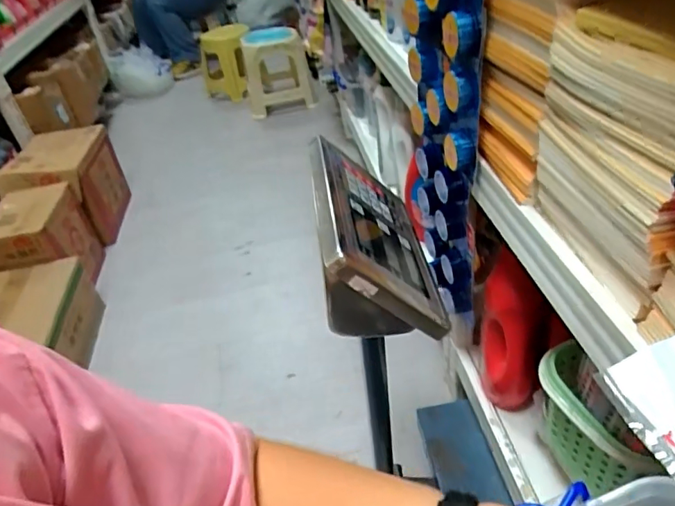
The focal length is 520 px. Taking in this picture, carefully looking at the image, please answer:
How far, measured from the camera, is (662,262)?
376 mm

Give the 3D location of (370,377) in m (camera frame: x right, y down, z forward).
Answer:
(0.062, 0.230, 0.953)

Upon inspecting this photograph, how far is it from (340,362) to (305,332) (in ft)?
0.536

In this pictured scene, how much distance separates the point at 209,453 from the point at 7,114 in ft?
6.059

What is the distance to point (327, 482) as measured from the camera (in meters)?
0.329

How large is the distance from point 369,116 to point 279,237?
64.9 cm

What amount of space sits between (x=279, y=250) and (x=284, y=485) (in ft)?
4.390

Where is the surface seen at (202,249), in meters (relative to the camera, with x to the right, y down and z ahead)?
(-0.465, -0.013, 1.832)

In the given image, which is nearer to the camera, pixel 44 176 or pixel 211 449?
pixel 211 449

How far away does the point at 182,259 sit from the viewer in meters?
1.777

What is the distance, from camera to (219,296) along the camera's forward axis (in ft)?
5.185

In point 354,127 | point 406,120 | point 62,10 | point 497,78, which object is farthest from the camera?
point 62,10

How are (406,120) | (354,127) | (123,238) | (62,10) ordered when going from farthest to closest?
(62,10) → (354,127) → (123,238) → (406,120)

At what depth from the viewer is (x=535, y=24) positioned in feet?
1.705

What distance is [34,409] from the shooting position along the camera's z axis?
22.3 centimetres

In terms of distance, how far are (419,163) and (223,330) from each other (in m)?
0.846

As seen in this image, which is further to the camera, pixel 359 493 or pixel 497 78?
pixel 497 78

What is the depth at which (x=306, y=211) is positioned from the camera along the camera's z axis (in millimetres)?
1737

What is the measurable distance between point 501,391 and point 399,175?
799mm

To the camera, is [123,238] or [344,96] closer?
[123,238]

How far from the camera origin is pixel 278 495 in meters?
0.326

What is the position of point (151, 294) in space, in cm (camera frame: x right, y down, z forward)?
(-56.9, 12.9, 163.1)

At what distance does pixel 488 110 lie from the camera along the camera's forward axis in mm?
618
